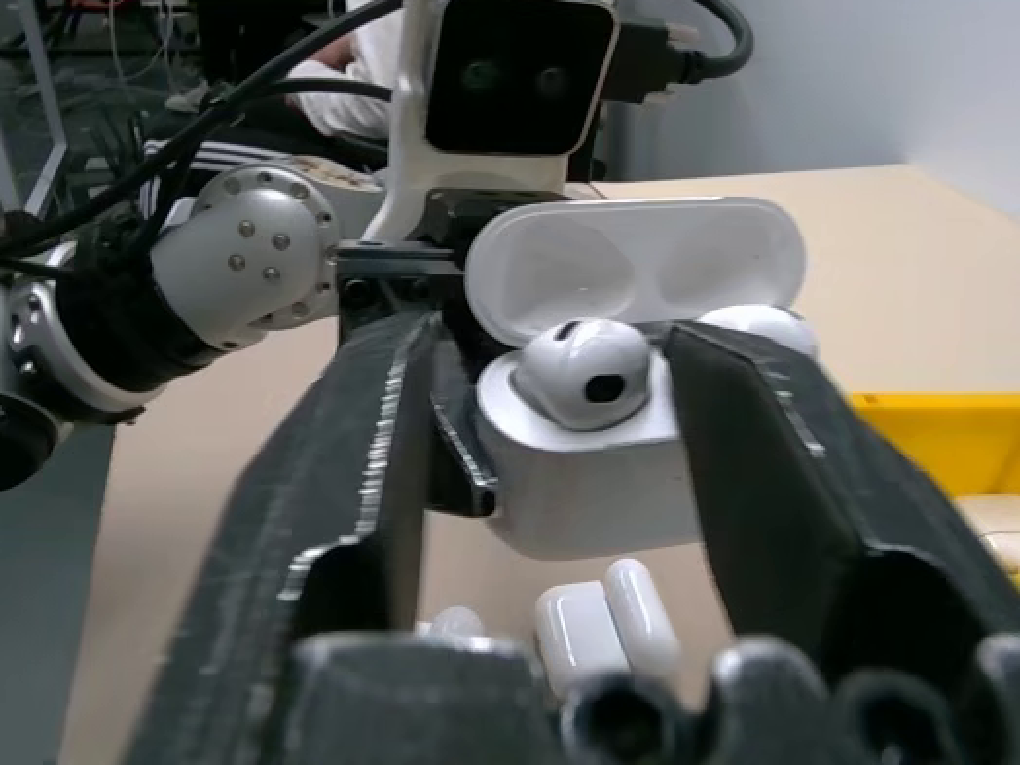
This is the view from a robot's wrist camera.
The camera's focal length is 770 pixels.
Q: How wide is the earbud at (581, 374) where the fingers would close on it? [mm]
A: 20
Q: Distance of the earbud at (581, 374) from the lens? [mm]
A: 111
